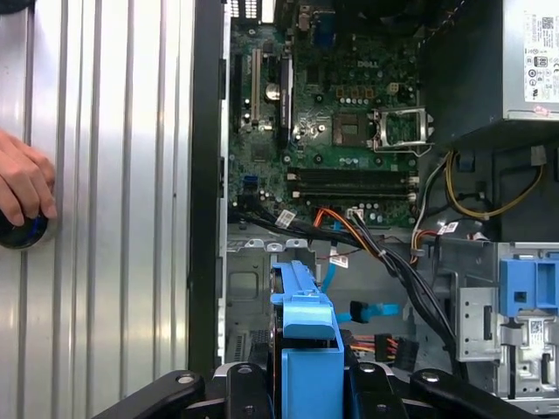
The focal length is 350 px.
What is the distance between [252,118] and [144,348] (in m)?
0.308

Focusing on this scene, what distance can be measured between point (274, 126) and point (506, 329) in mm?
310

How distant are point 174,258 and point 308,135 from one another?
224mm

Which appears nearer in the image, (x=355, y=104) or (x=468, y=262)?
(x=468, y=262)

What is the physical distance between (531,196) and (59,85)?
566 mm

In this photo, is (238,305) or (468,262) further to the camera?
(238,305)

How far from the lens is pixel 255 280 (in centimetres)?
42.6

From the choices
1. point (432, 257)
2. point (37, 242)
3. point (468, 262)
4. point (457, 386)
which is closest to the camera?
point (457, 386)

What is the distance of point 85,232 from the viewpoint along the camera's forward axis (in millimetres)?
421

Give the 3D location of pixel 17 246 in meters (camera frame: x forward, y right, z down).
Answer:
(0.390, -0.296, 0.038)

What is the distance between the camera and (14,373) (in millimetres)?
410

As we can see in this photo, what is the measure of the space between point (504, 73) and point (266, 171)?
0.251 m

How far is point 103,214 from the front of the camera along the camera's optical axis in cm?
42.3

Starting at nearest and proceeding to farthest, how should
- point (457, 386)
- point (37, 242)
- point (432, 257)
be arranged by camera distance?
point (457, 386), point (432, 257), point (37, 242)

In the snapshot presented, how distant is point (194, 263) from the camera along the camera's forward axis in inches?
10.06

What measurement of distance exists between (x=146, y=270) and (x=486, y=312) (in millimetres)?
362

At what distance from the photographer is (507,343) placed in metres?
0.283

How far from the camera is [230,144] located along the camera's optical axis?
414 mm

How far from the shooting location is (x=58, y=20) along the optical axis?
1.395 ft

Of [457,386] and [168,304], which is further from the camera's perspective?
[168,304]

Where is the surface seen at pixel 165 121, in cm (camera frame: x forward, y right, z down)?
(43.1, -13.9, -11.4)

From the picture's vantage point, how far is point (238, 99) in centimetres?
41.4

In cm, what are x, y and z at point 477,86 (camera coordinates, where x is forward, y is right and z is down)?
(32.7, 19.1, -12.1)
